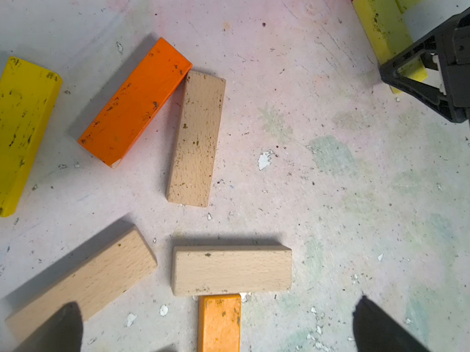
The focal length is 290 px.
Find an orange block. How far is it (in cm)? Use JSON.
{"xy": [117, 126], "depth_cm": 19.0}
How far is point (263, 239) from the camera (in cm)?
22.7
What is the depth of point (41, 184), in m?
0.189
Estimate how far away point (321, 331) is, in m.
0.236
